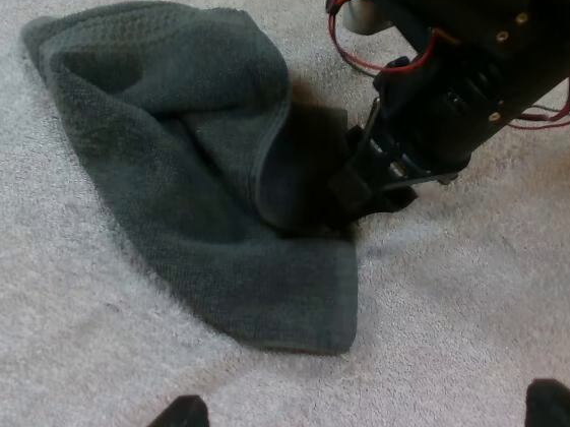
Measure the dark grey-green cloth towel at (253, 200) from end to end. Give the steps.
Actual size ~ 24.5 cm
Edge pixels: (118, 4), (351, 342)
Apparent size = sqrt((351 - 118)**2 + (342 - 4)**2) = 411 px
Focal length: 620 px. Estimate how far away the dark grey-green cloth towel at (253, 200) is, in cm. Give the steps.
Distance = focal length * actual size / apparent size = 620 * 24.5 / 411 = 37.0 cm
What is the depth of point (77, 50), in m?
0.354
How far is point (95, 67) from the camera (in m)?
0.357
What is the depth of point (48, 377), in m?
0.312
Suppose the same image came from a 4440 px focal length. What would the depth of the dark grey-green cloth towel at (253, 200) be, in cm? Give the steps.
Distance = focal length * actual size / apparent size = 4440 * 24.5 / 411 = 264.7 cm
